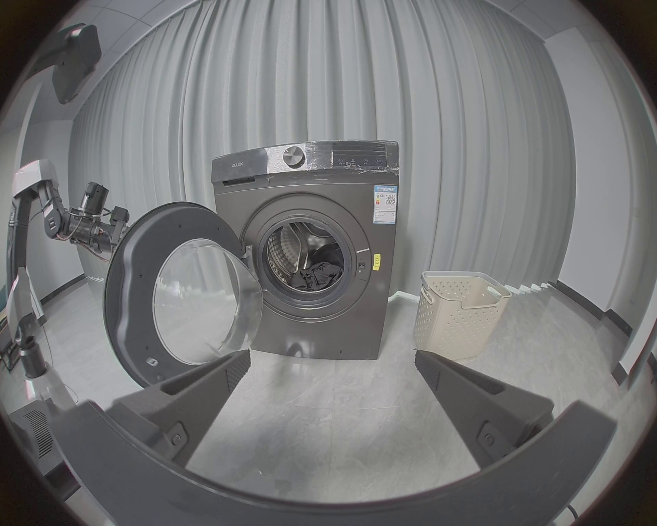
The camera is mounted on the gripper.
the basket seen at (458, 312)/the machine seen at (308, 186) farther from lens - the basket
farther from camera (point (443, 378) vs point (443, 229)) - point (443, 229)
more distant: point (310, 152) or point (318, 239) - point (318, 239)
point (258, 205) depth from viewpoint - 514 mm
